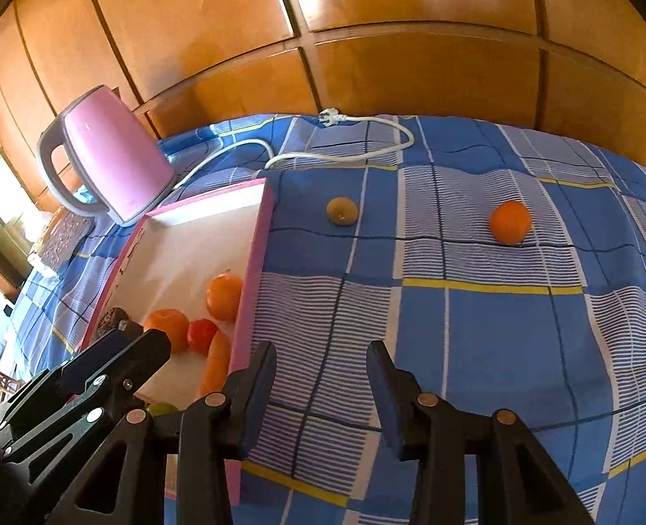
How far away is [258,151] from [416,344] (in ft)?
1.205

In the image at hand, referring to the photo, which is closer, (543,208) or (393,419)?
(393,419)

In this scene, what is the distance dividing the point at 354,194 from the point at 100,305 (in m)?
0.299

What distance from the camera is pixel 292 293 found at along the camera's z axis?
0.706 ft

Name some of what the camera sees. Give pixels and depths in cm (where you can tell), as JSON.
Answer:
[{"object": "loose orange", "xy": [510, 222], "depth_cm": 18.2}, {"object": "kiwi", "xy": [342, 211], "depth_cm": 24.6}, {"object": "checked cloth", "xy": [482, 320], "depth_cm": 16.4}, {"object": "white cord", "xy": [340, 155]}]

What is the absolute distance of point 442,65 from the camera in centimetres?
30.6

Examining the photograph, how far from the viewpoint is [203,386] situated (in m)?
0.150

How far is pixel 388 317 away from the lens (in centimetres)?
18.5

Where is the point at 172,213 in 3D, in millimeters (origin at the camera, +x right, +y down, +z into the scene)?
(-192, -65, 310)

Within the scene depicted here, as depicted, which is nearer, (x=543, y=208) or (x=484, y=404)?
(x=484, y=404)

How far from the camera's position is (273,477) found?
12.4 centimetres

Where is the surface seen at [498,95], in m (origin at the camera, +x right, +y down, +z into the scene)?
(0.281, -0.272, 0.310)

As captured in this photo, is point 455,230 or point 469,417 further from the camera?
point 455,230

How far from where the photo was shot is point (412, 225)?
0.236 metres

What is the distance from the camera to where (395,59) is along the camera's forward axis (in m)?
0.320

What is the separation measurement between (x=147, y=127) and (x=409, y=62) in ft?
1.819

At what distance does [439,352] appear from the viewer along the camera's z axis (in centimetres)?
15.8

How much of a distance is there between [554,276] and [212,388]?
27.1cm
